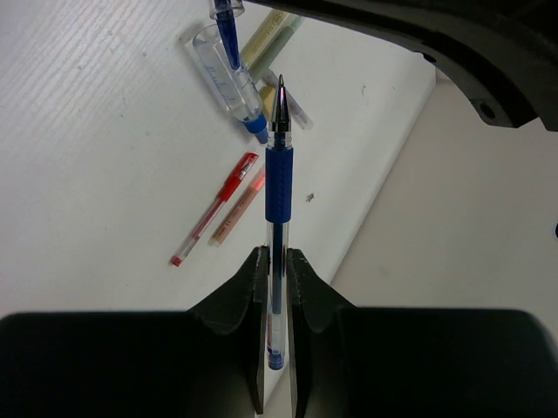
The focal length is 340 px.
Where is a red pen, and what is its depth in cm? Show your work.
Pixel: (248, 160)
Endpoints: (174, 264), (253, 153)
Size in pixels = sqrt((253 - 174)**2 + (264 - 153)**2) = 136 px
Physical size ~ 14.5 cm
Distance = focal length * physical size / size in pixels = 340 * 14.5 / 136 = 36.2 cm
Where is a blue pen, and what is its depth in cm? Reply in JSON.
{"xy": [280, 147], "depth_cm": 12.3}
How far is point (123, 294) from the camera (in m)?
0.312
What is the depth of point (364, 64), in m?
0.530
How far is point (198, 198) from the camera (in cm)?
34.6
